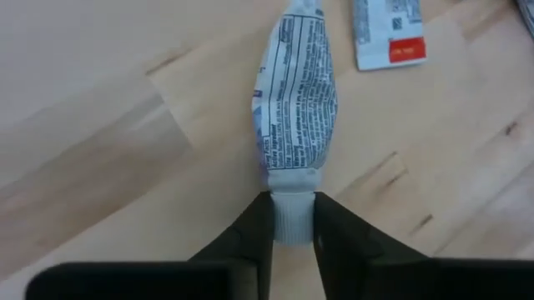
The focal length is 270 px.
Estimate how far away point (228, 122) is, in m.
0.089
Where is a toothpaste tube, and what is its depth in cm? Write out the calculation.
Pixel: (295, 98)
Opposite edges: (254, 122), (334, 122)
Apparent size = 334 - 254 = 80 px
Physical size ≈ 2.7 cm
Distance from the camera = focal length · physical size / apparent size = 270 · 2.7 / 80 = 9.1 cm
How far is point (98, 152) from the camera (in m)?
0.080
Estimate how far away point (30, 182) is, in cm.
7.7
